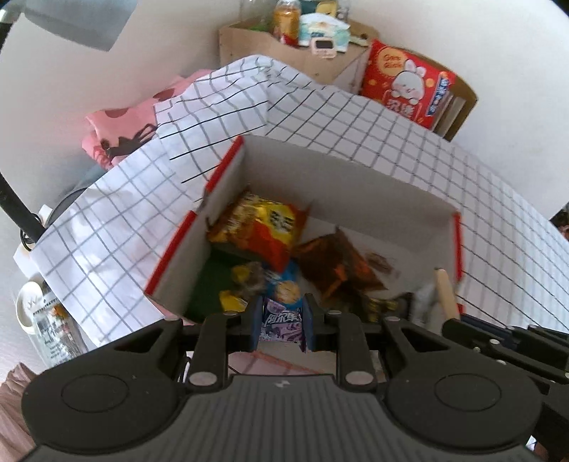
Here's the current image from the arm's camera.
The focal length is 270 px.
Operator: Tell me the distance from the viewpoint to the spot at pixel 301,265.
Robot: 29.8 centimeters.
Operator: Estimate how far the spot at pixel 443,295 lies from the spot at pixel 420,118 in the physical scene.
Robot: 97.2 centimeters.
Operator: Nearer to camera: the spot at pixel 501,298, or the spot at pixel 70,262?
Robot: The spot at pixel 70,262.
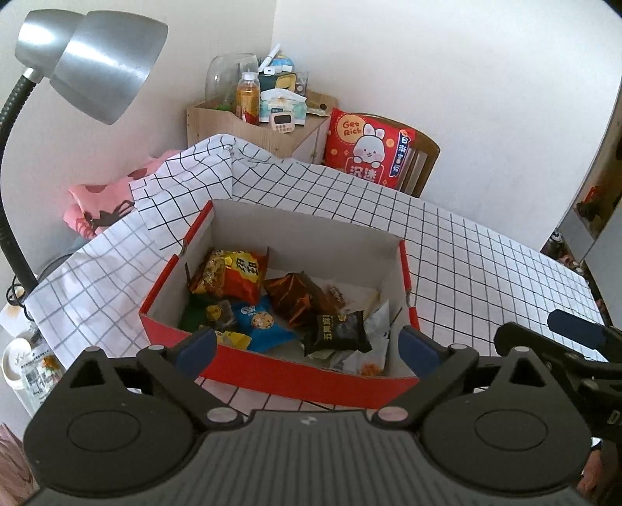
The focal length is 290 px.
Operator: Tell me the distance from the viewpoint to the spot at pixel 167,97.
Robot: 62.3 centimeters.
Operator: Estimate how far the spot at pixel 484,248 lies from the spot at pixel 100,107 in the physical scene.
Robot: 74.0 centimeters.
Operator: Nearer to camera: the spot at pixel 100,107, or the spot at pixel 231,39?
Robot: The spot at pixel 100,107.
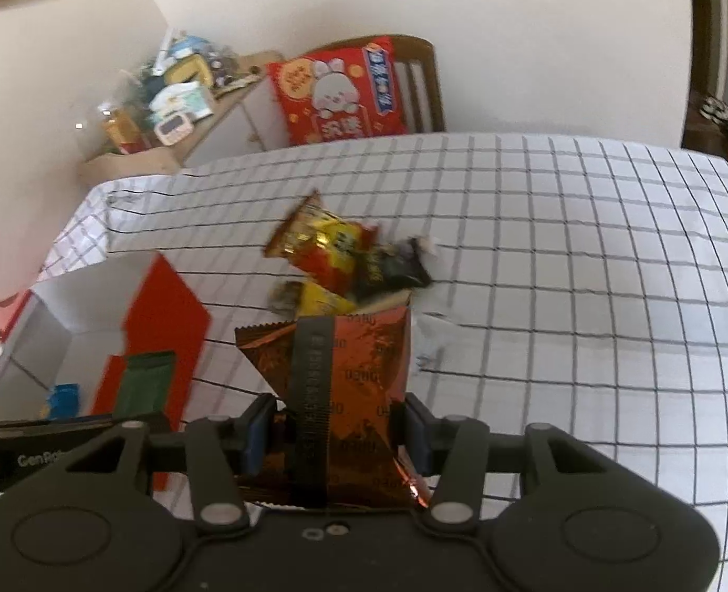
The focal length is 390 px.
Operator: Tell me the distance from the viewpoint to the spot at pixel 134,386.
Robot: 20.4 centimeters.
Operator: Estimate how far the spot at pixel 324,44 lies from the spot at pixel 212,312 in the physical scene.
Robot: 92.0 centimeters.
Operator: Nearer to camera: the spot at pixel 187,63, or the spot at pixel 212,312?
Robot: The spot at pixel 212,312.
